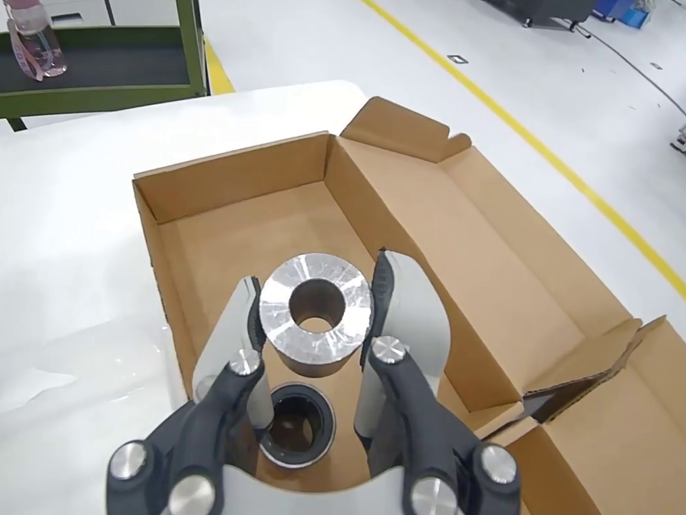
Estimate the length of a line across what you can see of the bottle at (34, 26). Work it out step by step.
Actual size ≈ 9.5 cm
Endpoints: (10, 35), (49, 21)
Size in the image = √((49 − 10)² + (35 − 21)²) = 41 px
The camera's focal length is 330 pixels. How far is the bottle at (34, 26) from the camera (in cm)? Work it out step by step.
Depth = focal length × actual size ÷ size in the image = 330 × 9.5 ÷ 41 = 76.5 cm
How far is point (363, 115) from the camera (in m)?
0.349
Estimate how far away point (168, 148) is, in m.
0.411
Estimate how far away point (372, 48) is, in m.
1.910
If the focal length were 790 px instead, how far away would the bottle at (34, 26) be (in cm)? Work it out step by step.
Depth = focal length × actual size ÷ size in the image = 790 × 9.5 ÷ 41 = 183.0 cm
